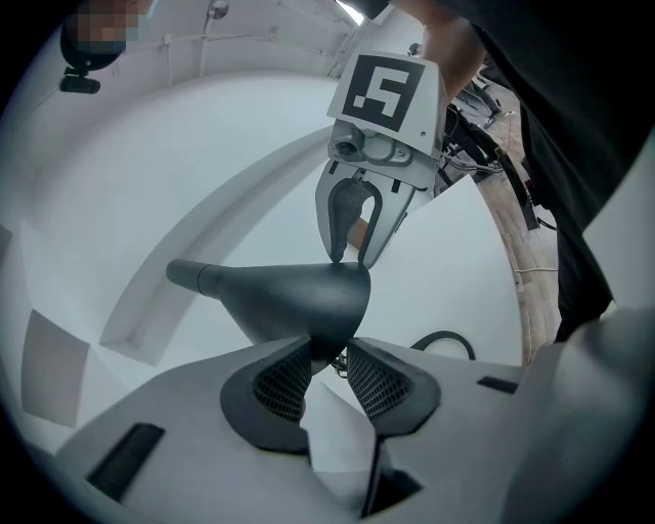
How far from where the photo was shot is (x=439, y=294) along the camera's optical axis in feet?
1.435

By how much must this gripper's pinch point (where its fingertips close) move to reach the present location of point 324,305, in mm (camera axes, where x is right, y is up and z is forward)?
(-11, 19, 9)

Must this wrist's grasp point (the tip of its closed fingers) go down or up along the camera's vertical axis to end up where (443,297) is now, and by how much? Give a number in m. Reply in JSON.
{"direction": "down", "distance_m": 0.061}

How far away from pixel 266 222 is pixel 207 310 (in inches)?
17.22

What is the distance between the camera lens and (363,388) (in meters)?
0.086

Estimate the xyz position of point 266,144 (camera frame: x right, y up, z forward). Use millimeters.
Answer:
(-305, 575, 623)

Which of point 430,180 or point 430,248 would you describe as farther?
point 430,248

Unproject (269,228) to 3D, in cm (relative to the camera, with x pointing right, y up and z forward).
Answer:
(-26.5, 14.8, 66.1)

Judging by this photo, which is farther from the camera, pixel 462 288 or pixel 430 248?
pixel 430 248

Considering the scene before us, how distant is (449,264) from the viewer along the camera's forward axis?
442 mm

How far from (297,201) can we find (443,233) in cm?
69.3

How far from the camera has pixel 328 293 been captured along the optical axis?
12.4cm

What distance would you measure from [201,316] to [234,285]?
1.601 ft

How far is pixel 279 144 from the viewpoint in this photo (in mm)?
659

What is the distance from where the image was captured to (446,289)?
42.3 cm

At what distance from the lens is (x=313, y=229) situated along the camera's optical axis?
2.493 ft

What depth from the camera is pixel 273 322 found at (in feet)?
0.410

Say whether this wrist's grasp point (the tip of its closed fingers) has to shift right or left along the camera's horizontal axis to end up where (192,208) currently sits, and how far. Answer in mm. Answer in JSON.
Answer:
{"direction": "left", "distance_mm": 454}

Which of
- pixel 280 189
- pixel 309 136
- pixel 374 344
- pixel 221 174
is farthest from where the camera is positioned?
pixel 309 136

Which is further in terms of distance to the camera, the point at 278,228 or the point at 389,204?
the point at 278,228

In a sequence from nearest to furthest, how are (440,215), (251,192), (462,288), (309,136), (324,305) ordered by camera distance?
1. (324,305)
2. (462,288)
3. (440,215)
4. (251,192)
5. (309,136)

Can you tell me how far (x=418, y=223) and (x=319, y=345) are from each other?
27.07 inches

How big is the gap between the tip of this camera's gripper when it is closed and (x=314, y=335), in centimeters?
1.9

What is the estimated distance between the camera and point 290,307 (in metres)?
0.123

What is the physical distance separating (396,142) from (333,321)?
0.151 metres

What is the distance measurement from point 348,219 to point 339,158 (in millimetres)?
71

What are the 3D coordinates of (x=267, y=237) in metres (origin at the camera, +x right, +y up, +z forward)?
(-0.266, 0.103, 0.643)
